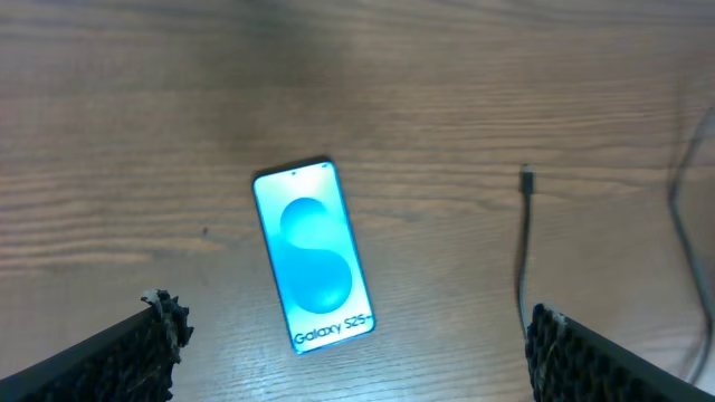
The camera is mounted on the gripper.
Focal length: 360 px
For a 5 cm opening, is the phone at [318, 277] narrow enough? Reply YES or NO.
NO.
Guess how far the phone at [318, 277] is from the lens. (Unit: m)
0.318 m.
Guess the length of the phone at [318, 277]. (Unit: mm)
164 mm.
